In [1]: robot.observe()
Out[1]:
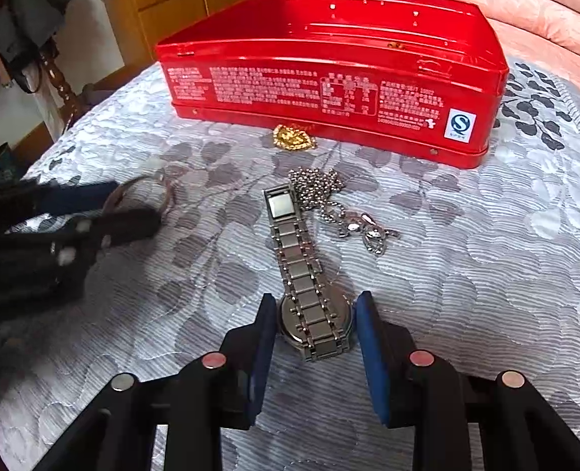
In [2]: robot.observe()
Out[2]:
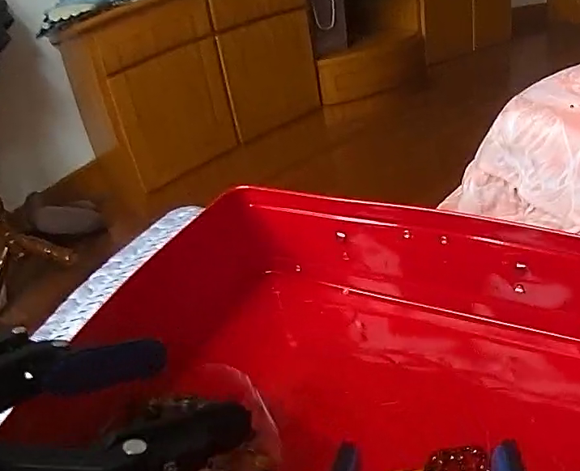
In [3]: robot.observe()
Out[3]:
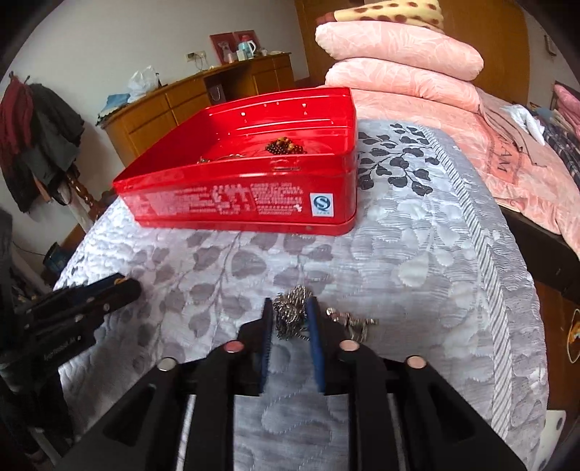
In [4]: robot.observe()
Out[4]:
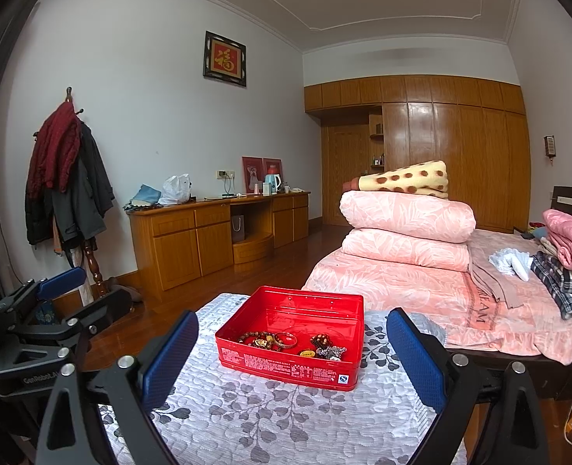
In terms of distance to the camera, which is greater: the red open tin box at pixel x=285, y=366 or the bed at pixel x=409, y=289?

The bed

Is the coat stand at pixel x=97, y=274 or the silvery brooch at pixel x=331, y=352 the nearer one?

The silvery brooch

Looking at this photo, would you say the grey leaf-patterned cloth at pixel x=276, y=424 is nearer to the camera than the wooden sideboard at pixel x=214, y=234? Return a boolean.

True

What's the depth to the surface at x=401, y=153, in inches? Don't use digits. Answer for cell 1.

Seven inches

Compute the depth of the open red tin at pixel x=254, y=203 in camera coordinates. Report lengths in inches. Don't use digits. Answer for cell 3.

Six inches

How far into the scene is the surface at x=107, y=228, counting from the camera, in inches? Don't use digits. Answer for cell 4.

Sixty inches

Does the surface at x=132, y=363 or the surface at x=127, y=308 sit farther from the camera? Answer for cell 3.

The surface at x=127, y=308

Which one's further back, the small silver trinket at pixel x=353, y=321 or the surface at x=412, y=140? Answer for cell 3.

The surface at x=412, y=140

